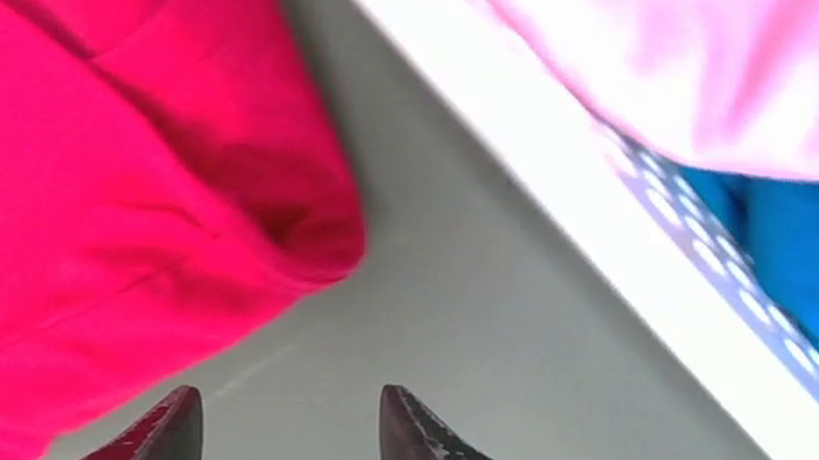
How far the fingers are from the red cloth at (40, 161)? 11.3 centimetres
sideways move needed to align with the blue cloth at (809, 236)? right 9.8 centimetres
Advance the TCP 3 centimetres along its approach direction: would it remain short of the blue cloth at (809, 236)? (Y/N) N
